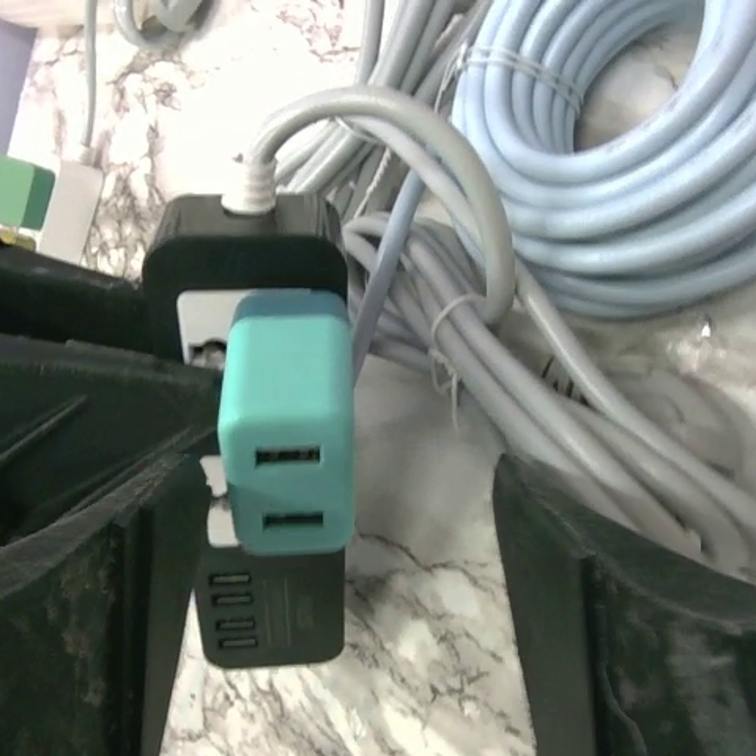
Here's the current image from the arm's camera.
From the image, estimate how long the teal plug at 285,400 really is.
2.3 inches

Do you know how wide the teal plug at 285,400 is?
1.0 inches

Quick one: depth of the teal plug at 285,400?
5.2 inches

